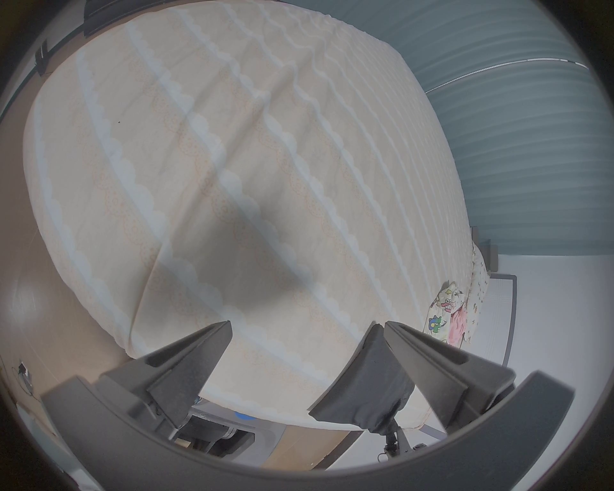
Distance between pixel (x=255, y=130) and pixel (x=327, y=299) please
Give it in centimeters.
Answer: 19.6cm.
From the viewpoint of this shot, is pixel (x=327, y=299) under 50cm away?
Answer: Yes.
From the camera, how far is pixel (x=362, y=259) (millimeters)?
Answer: 219mm.
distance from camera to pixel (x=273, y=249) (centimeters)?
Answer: 15.2cm.
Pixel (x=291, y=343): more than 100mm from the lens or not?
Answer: Yes.
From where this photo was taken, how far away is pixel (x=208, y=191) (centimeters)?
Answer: 12.0cm.
